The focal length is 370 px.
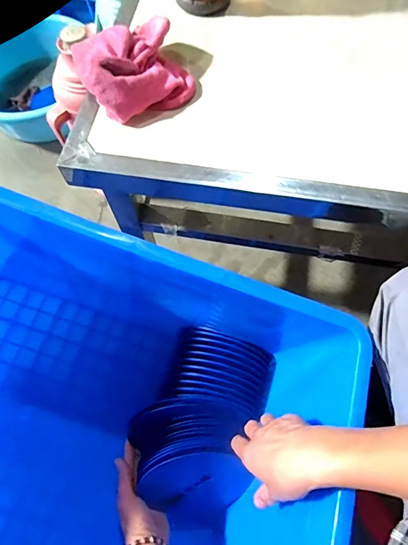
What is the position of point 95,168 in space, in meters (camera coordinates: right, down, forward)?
(-0.124, -0.118, 0.423)

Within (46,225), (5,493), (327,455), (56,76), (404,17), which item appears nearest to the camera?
(327,455)

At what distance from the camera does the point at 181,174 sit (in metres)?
0.430

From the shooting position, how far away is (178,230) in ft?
1.908

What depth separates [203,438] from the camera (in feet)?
1.882

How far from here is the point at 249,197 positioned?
16.60 inches

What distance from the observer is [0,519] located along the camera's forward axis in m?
0.634

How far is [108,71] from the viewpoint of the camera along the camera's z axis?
16.05 inches

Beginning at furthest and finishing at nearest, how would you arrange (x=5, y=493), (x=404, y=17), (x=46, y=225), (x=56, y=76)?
(x=56, y=76)
(x=5, y=493)
(x=404, y=17)
(x=46, y=225)

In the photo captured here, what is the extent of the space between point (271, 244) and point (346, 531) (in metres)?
0.365

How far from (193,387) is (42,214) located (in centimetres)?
35.7

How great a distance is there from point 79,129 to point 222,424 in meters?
0.469

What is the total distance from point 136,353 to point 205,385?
0.696 ft

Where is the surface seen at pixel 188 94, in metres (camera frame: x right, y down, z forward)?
(-0.019, -0.218, 0.455)

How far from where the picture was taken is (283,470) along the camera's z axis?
362 mm

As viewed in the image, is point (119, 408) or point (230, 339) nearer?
point (230, 339)

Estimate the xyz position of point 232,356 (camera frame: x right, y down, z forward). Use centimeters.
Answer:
(4.7, 13.8, 61.1)

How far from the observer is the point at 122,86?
16.39 inches

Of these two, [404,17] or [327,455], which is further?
[404,17]

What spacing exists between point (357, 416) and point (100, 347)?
514 mm

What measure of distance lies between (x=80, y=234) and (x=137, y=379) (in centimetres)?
42.8

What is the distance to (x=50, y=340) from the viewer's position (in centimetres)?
72.2

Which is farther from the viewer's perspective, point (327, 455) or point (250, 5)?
point (250, 5)
